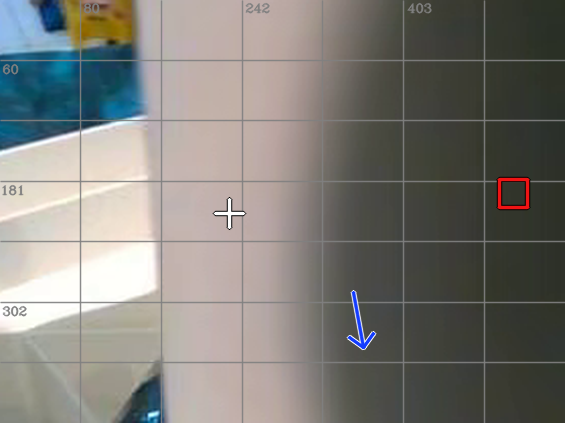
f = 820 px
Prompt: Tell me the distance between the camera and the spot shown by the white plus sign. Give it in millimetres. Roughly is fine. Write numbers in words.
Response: Fifty-seven millimetres

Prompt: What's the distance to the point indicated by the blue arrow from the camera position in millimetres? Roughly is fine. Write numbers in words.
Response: Fifty-five millimetres

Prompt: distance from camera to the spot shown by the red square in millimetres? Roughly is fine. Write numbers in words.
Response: Fifty millimetres

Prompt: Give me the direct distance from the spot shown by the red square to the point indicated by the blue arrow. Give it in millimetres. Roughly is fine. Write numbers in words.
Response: Fifteen millimetres

